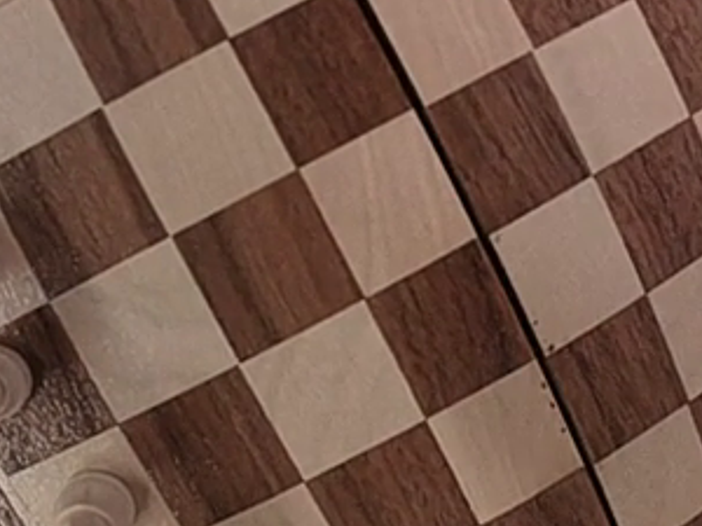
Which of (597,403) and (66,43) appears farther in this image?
(597,403)

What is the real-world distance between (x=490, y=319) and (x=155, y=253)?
73 mm

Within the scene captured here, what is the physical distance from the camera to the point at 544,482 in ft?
0.586

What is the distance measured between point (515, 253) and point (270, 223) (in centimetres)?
5.3

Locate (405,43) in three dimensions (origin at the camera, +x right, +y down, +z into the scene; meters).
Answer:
(0.012, -0.046, 0.163)

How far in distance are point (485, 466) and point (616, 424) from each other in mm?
33

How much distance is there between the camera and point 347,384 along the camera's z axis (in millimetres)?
170

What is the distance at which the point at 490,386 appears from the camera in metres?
0.174

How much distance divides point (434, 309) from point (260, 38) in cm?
6.8

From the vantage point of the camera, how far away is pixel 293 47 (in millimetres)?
160

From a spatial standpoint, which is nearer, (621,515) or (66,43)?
(66,43)

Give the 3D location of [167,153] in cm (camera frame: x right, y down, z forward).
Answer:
(-3.8, -2.2, 16.0)

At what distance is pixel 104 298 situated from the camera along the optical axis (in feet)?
0.531

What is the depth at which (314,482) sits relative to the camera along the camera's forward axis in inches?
6.77

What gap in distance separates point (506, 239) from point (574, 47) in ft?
0.148

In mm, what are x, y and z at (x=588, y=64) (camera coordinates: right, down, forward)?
(53, -43, 169)

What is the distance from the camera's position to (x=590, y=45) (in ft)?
0.553

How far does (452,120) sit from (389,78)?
0.016 meters

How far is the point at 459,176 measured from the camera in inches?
6.60

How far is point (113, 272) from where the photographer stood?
6.35 inches
